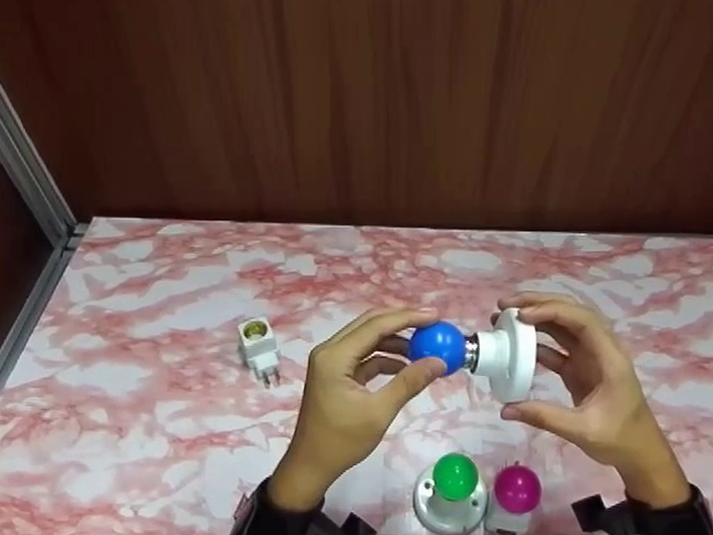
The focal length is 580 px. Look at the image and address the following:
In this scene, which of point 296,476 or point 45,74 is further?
point 45,74

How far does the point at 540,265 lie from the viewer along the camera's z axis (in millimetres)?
816

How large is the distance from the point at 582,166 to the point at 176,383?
23.93 inches

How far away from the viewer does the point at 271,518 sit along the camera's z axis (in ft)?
1.308

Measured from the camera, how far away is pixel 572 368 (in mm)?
460

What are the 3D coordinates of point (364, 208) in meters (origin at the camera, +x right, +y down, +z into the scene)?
(0.013, -0.087, 0.871)

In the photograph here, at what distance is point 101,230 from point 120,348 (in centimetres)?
23.0

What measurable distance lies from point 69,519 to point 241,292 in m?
0.333

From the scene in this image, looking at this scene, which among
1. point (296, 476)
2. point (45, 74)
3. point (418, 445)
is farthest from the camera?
point (45, 74)

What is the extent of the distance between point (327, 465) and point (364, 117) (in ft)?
1.649

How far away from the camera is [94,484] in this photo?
62.0cm

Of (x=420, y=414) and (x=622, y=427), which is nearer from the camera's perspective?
(x=622, y=427)

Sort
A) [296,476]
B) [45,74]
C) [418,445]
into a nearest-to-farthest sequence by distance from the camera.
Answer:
[296,476]
[418,445]
[45,74]

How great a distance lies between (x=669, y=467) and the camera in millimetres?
414

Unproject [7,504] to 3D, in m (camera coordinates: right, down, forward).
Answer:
(-0.362, 0.246, 0.611)

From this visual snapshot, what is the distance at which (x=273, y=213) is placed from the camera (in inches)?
35.02

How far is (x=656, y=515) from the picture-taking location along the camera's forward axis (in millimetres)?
415

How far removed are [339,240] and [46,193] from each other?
0.425 metres

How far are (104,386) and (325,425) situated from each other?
41.1 cm

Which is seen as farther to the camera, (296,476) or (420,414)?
(420,414)

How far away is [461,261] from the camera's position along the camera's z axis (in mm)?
825

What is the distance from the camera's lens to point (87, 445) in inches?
25.76

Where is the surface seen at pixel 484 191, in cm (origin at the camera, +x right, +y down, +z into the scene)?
(18.6, -11.0, 84.1)
